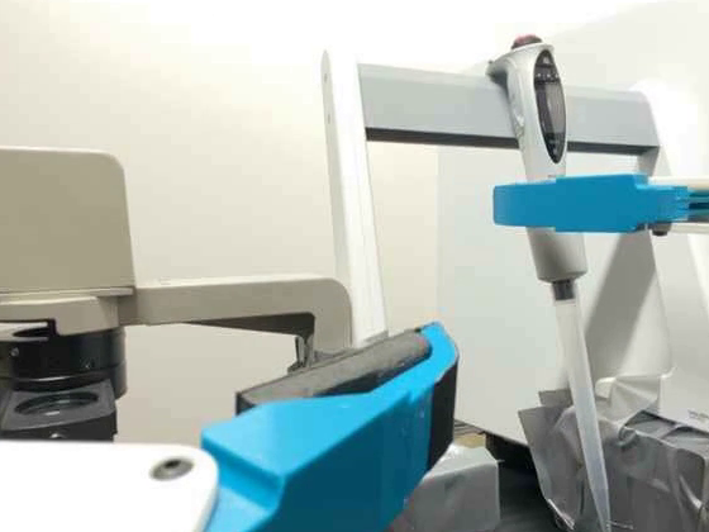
| the spot at <399, 195> vs the spot at <547, 288> depth delta (centimetres) | 38 |
| dist the pipette at <546, 103> to the spot at <410, 181> (centimetres) | 58 |
| depth offset the spot at <410, 181> relative to the spot at <698, 89> (centimetres) | 50 |
| deeper object, the pipette at <546, 103> vs the spot at <185, 112> | spot at <185, 112> |
| camera depth of the spot at <284, 145> (centimetres) | 88 |
| lens-to-spot at <474, 36> distance (centimetres) | 98 |
